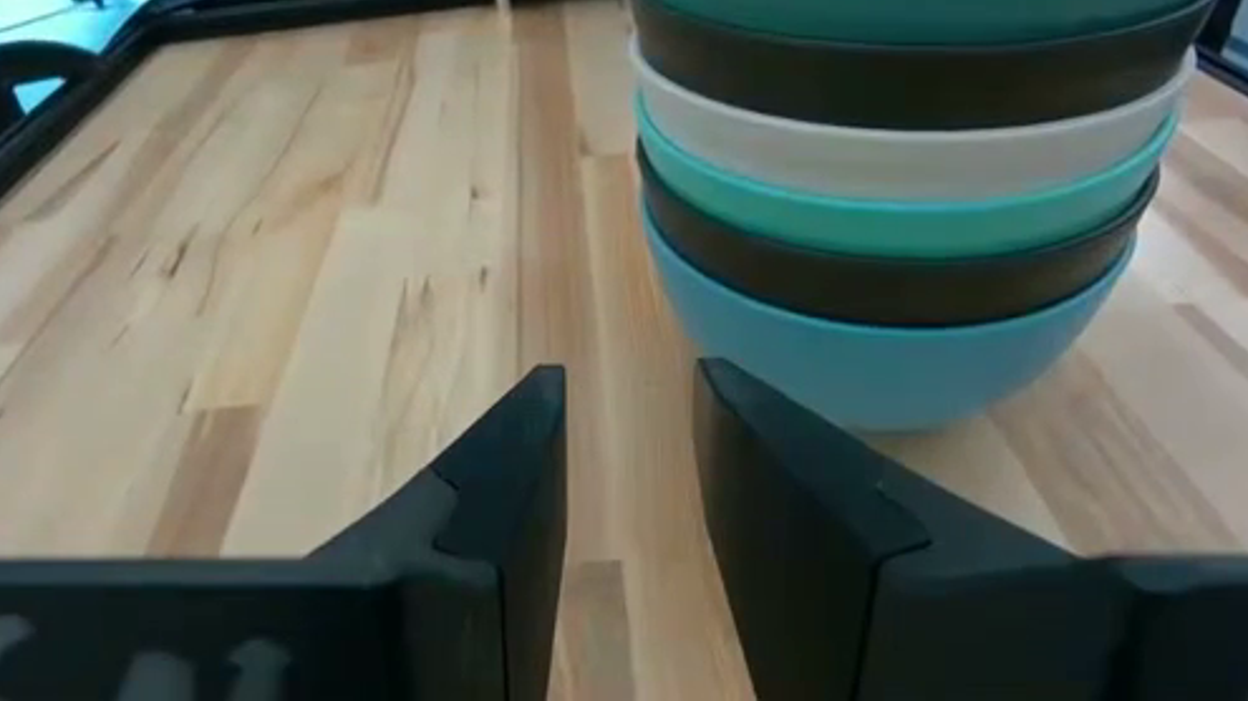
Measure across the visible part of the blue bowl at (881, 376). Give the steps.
Actual size ≈ 10.7 cm
Edges: (677, 314), (1069, 343)
Size in the image = √((1069 - 677)² + (343 - 314)²) = 393 px
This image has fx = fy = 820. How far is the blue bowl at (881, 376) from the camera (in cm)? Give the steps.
Depth = focal length · actual size / size in the image = 820 · 10.7 / 393 = 22.3 cm
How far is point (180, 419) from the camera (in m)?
0.32
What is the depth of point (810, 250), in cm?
20.4
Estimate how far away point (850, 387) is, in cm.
22.3
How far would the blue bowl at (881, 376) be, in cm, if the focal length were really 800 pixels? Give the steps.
Depth = focal length · actual size / size in the image = 800 · 10.7 / 393 = 21.8 cm
